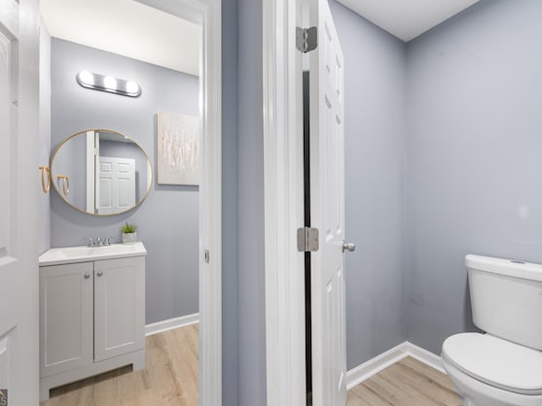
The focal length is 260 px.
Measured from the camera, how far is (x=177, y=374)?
1.83 meters

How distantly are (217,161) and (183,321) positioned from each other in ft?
7.03

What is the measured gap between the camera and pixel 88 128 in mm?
2128

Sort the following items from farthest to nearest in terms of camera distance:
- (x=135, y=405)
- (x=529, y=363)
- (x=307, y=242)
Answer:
1. (x=135, y=405)
2. (x=529, y=363)
3. (x=307, y=242)

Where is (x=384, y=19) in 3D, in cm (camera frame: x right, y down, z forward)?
(80, -129, 186)

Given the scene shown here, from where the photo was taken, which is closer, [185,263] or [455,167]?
[455,167]

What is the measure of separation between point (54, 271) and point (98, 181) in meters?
0.90

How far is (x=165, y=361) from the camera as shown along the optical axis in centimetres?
198

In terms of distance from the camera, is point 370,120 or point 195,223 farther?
point 195,223

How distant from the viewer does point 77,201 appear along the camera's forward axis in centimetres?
208

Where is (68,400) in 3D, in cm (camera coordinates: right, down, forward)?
(-128, 125, 155)

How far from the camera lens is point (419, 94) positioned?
2044 mm

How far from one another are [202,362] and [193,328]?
163cm

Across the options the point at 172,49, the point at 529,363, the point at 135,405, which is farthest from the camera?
the point at 172,49

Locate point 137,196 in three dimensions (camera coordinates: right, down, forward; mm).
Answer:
(-1266, -60, 2354)

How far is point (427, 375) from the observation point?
1.84 m

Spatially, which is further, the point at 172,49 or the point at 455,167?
the point at 172,49

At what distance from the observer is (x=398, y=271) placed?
2061mm

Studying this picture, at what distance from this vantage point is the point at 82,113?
2.10 meters

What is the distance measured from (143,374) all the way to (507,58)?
3.17m

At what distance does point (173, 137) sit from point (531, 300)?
2.86 metres

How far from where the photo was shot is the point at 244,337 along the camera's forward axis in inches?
44.3

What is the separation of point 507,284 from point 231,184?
5.33 ft
